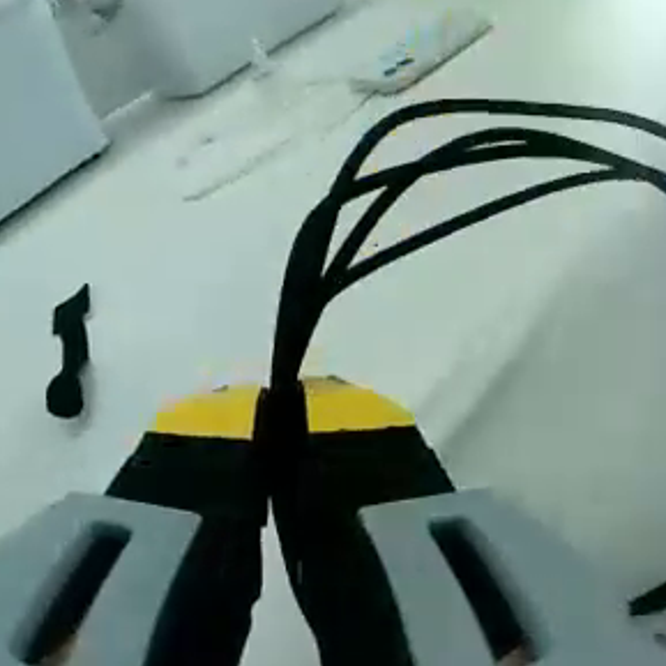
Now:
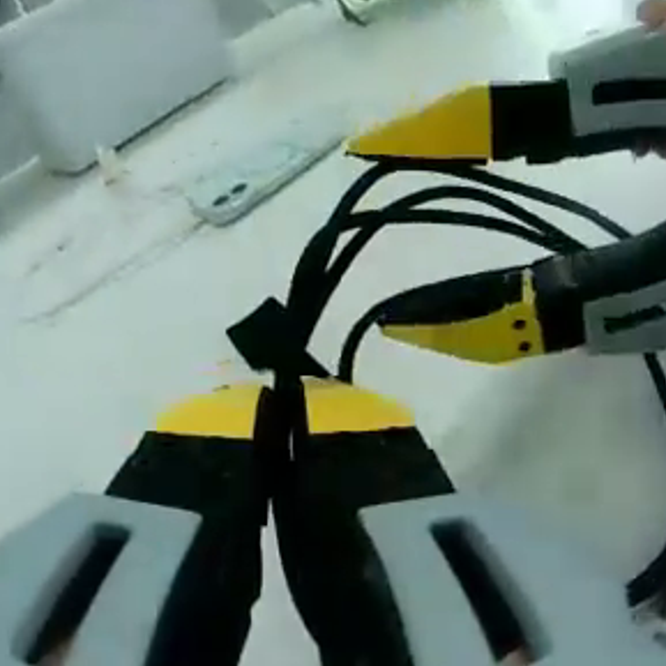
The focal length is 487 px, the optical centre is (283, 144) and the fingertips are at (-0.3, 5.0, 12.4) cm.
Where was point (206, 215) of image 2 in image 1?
[376, 87]
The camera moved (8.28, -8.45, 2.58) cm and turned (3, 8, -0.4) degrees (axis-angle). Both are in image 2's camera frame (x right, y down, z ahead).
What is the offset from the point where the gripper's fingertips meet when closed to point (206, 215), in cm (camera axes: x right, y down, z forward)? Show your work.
Same point in image 1: (376, 87)
Lens distortion: small
Without the rotation = (376, 87) rotated by (-3, -8, 0.4) degrees = (307, 114)
Parallax in x = 307 - 206 = 101 px
Pixels from centre = 307 - 283 = 24 px
Depth = (focal length · move right - pixels from centre · move ahead) / parallax = (487 · 8.28 - 24 · 2.58) / 101 = (4032.36 - 61.92) / 101 = 3970.44 / 101 = 39.3 cm
Right of the camera = (x - centre x) · depth / focal length = (206 - 283) · 39.3 / 487 = -6.2 cm
Down from the camera = (y - centre y) · depth / focal length = (215 - 144) · 39.3 / 487 = 5.7 cm
Offset = (right, down, depth) - fingertips = (-6.2, 5.7, 39.3) - (-0.3, 5.0, 12.4) = (-5.9, 0.7, 26.9) cm
If I closed now, would that point be between the fingertips? no
